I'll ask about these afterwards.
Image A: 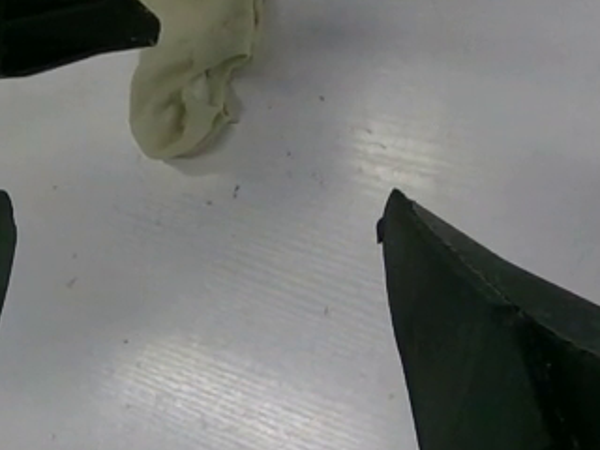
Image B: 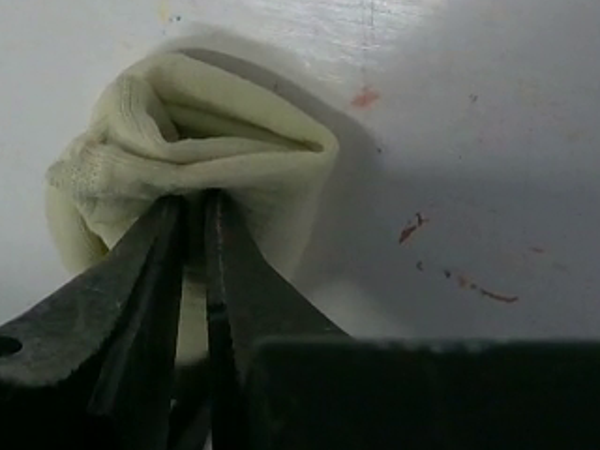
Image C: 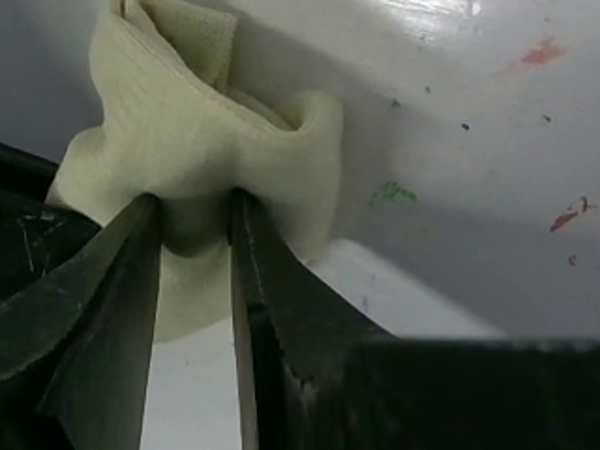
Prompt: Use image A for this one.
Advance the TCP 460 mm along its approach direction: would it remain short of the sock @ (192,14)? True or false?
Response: false

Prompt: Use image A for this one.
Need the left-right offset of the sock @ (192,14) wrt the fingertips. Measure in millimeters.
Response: left by 13 mm

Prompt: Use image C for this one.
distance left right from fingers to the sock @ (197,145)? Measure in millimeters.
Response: right by 1 mm

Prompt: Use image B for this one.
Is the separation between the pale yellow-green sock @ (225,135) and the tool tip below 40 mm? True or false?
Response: true

